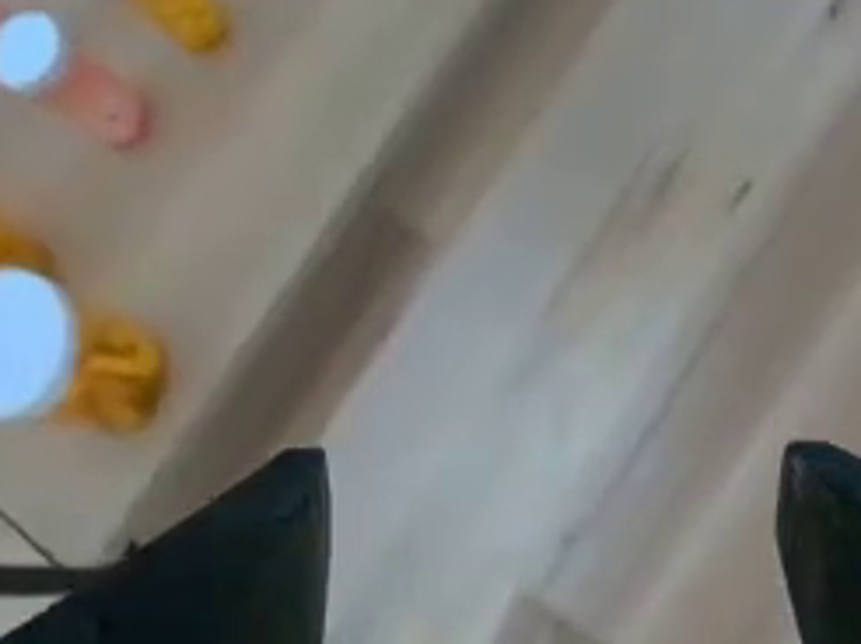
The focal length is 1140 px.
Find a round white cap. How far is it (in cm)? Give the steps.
Pixel: (5, 355)
Opposite edges: (5, 271), (5, 421)
Apparent size = 421 - 271 = 150 px
Real size ≈ 4.5 cm
Distance = focal length · real size / apparent size = 1140 · 4.5 / 150 = 34.2 cm
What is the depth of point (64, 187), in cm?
42.2
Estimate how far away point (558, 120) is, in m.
0.426
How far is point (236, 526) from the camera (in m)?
0.086
